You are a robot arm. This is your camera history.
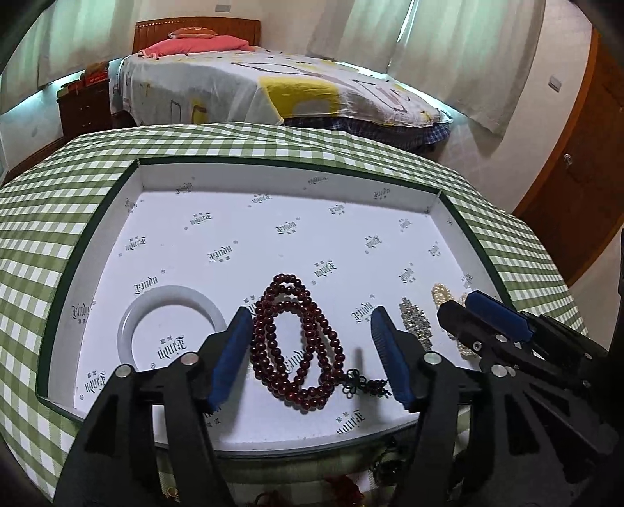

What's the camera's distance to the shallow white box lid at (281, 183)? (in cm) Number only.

21.7

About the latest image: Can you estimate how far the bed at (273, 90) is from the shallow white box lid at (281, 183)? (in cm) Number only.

28.1

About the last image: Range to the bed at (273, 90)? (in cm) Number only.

36.7

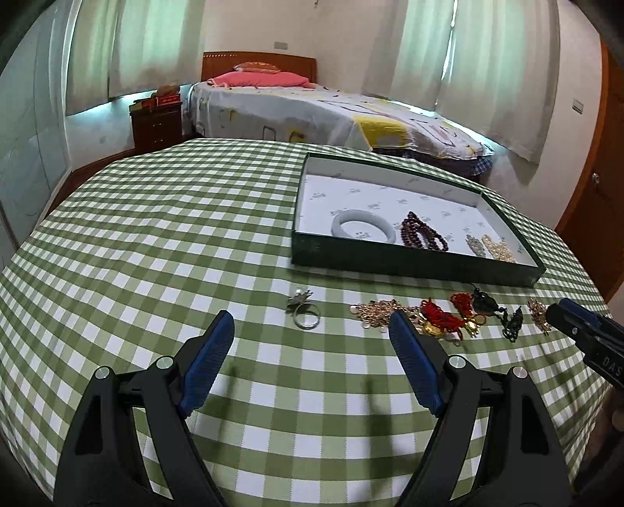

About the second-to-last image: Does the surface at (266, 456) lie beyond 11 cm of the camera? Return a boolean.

False

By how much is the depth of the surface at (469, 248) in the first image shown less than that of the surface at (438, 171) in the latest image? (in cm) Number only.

35.3

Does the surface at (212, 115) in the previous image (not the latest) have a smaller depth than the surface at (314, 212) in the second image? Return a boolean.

False

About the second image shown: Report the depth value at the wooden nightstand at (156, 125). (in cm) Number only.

146.1

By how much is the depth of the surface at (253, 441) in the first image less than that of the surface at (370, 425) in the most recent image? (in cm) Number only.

2.2

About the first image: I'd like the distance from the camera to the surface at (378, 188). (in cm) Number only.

23.8

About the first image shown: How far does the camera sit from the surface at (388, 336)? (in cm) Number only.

9.2

